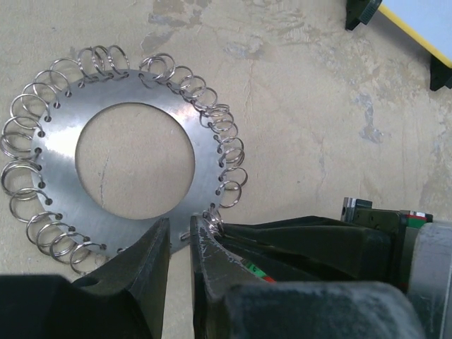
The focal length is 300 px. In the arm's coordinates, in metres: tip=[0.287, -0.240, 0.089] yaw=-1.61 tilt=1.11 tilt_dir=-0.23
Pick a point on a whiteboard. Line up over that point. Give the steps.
Whiteboard: at (446, 24)
Spot straight below the gripper: (146, 231)
Gap right in the image ~ 0.313 m
Gap up in the image ~ 0.230 m
Image right, in the arm's axes = (cos(yaw), sin(yaw)) = (cos(-1.61), sin(-1.61)) = (-0.039, -0.999)
Image up, in the arm's axes = (-sin(yaw), cos(yaw)) = (0.999, -0.039)
Move = gap right * image right + gap up * image up = 0.313 * (-0.039, -0.999) + 0.230 * (0.999, -0.039) = (0.218, -0.322) m
New position = tip + move = (0.287, -0.240) + (0.218, -0.322) = (0.505, -0.562) m
Length of the move = sqrt(0.218**2 + (-0.322)**2) = 0.389 m
Lined up before moving (within 0.02 m)? 0.389 >= 0.02, so no
